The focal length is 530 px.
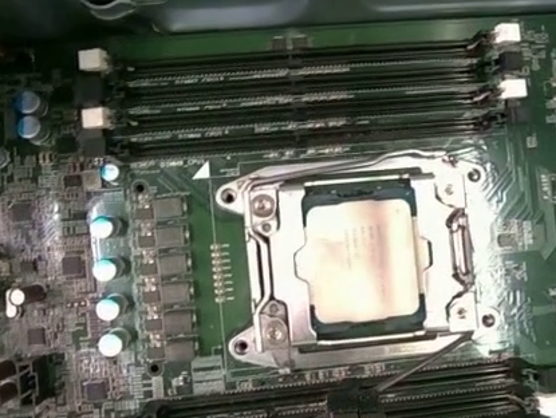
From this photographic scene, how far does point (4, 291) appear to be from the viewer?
19.8 cm

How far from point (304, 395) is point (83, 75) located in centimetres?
13.7

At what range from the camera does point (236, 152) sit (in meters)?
0.200

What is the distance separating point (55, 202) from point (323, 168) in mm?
98

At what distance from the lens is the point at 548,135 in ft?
0.661

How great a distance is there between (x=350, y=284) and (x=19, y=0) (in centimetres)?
14.2

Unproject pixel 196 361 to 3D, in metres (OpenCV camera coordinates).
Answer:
(-0.030, 0.056, 0.198)

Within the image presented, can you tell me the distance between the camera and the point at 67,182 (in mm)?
199

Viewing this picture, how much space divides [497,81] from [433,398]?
12.0 centimetres

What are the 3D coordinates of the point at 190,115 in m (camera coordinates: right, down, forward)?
(-0.031, -0.034, 0.198)

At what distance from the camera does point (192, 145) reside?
199 mm

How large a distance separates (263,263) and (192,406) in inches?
2.25

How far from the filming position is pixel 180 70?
0.653 ft

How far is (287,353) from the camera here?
19.5cm

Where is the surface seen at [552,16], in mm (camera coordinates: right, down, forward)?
(110, -77, 204)

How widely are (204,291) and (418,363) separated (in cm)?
8.4

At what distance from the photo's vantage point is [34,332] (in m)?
0.197

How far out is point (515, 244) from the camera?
7.85 inches
